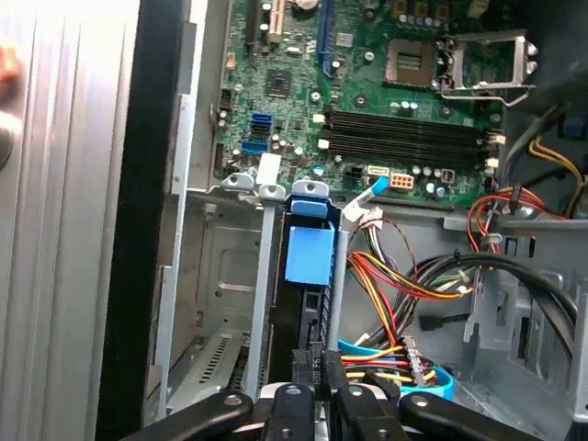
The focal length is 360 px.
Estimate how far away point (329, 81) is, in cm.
31.1
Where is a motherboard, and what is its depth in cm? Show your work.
Pixel: (352, 89)
Endpoints: (221, 80), (504, 106)
Apparent size = sqrt((504 - 221)^2 + (106 - 80)^2) = 284 px
Actual size: about 24.4 cm
Distance from the camera = focal length * actual size / apparent size = 360 * 24.4 / 284 = 30.9 cm
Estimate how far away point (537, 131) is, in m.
0.300
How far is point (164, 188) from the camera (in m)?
0.156
